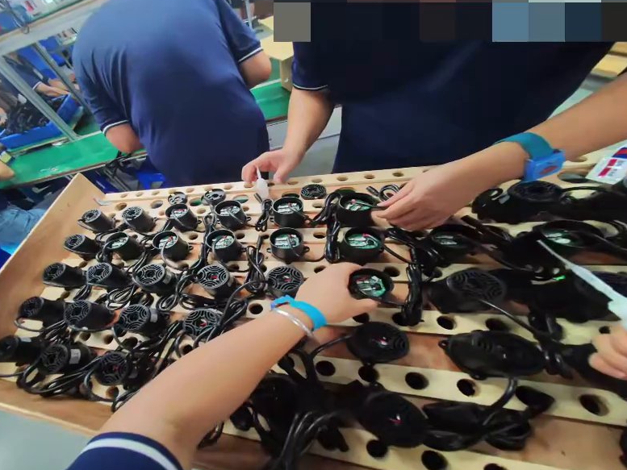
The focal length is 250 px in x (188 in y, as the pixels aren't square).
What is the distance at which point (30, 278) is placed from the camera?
365 mm

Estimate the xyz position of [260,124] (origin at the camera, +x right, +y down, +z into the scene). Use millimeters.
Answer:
(-148, -401, 728)

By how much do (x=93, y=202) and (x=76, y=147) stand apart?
98.2 centimetres

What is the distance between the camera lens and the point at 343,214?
0.55 m

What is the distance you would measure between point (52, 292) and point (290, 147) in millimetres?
697

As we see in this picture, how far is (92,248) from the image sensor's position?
1.520 feet

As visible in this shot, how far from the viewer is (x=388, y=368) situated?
382mm

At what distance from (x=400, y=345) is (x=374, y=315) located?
8.6cm

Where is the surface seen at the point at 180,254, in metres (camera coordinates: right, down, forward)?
(-0.265, 0.050, 0.472)

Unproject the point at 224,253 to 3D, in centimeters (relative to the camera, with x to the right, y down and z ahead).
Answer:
(-17.0, 4.7, 47.8)

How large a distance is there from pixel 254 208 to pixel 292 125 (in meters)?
0.27

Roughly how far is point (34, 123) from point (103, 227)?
1289 mm

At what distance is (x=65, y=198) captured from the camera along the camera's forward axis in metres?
0.47

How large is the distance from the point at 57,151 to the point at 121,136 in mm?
923

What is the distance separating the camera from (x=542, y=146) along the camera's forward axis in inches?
16.03

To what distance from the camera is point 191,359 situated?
197 millimetres

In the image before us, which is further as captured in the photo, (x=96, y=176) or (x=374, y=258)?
(x=96, y=176)

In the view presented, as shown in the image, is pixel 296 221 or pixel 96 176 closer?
pixel 296 221

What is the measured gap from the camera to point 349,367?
37.5cm

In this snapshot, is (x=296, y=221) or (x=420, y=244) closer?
(x=420, y=244)

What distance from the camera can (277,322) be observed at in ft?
0.91
